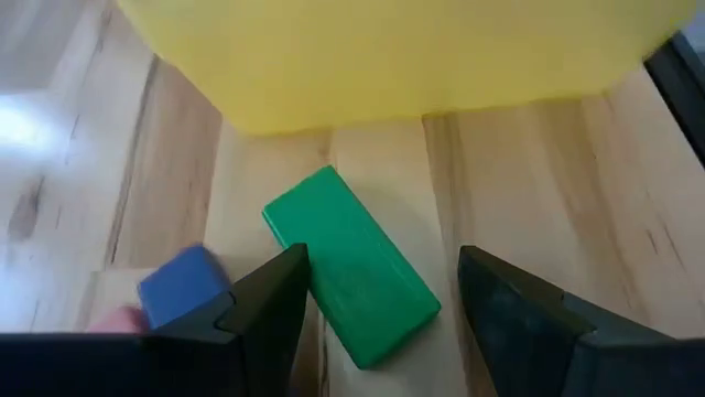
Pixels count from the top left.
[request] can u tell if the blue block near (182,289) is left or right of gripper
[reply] left
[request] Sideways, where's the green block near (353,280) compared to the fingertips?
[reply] left 1.1 cm
